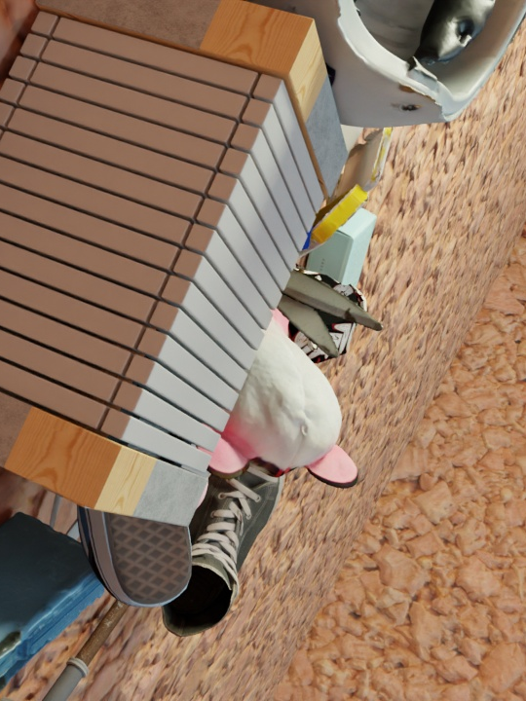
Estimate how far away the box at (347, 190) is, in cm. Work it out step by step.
Endpoints: (377, 128), (308, 253)
True size ≈ 14.0 cm
Size in the image = √((377 - 308)² + (253 - 128)²) = 143 px
Focal length ≈ 890 px
Distance = focal length × true size / size in the image = 890 × 14.0 / 143 = 87.1 cm
